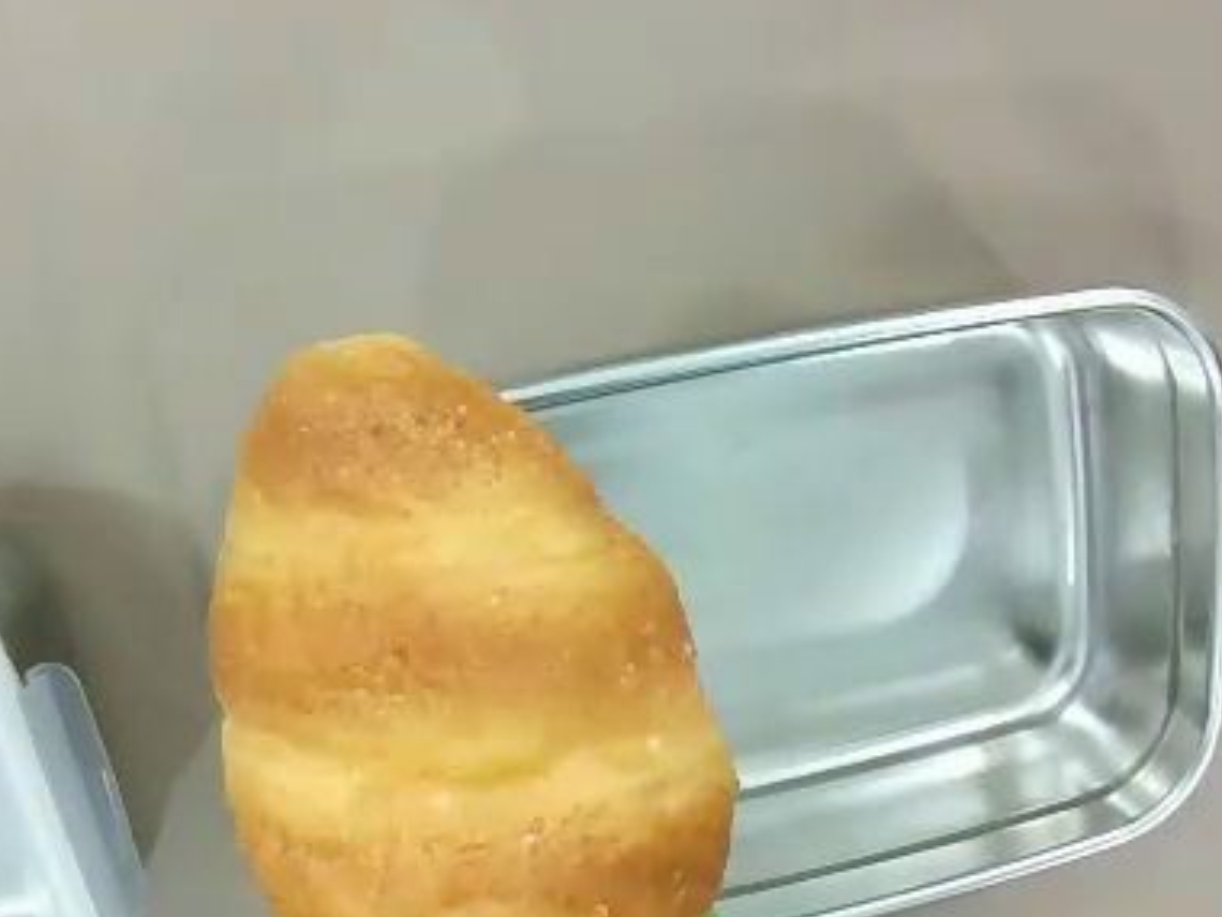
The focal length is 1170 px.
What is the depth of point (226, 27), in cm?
23.2
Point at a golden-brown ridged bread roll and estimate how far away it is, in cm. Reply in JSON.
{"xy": [461, 796], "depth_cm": 9.9}
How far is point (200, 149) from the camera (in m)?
0.240
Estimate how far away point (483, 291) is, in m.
0.253
